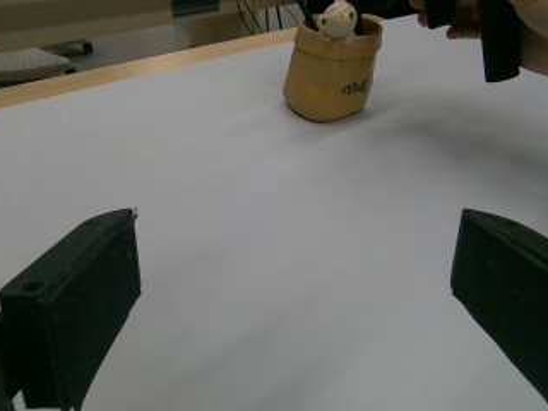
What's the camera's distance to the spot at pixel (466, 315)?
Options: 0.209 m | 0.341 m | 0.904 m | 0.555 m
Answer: 0.209 m
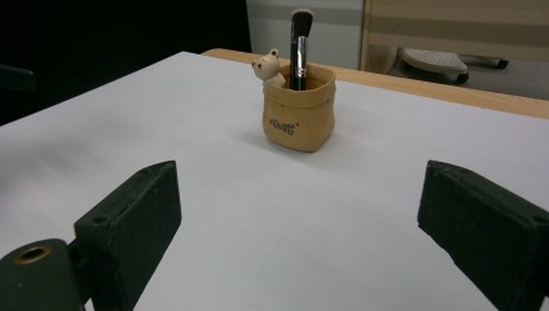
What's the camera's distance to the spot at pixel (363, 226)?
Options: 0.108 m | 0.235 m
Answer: 0.235 m
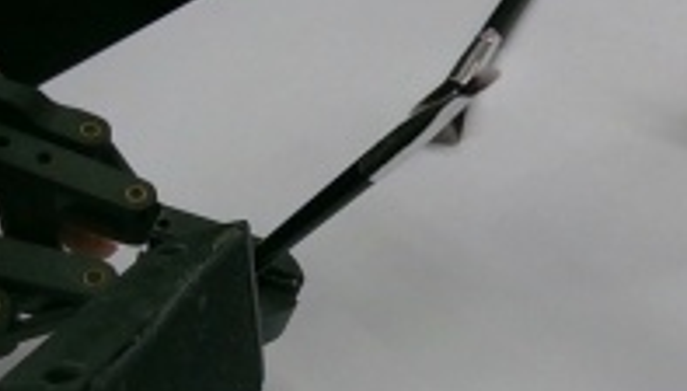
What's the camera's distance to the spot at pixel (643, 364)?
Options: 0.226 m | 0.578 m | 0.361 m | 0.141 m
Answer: 0.226 m
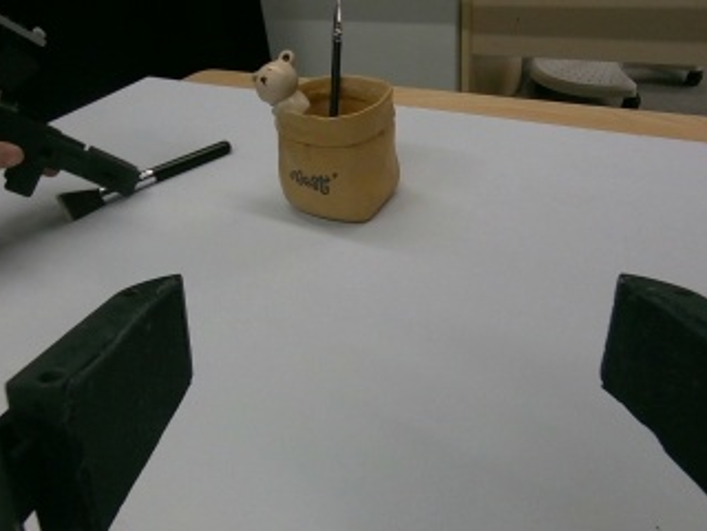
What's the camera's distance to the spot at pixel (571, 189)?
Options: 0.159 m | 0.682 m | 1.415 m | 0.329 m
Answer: 0.329 m
